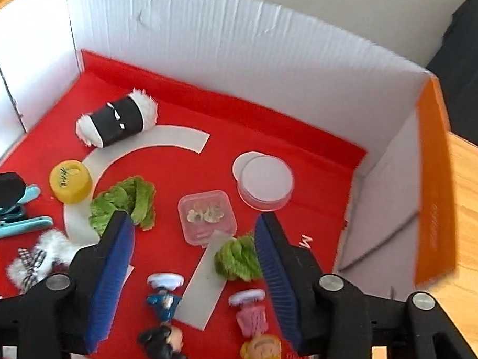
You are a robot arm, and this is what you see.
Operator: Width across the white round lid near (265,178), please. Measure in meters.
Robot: 0.037m
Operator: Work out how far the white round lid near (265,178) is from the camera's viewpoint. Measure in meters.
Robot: 0.220m
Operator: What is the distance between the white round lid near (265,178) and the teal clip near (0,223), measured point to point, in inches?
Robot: 7.1in
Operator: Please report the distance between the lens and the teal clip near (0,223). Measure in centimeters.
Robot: 17.6cm
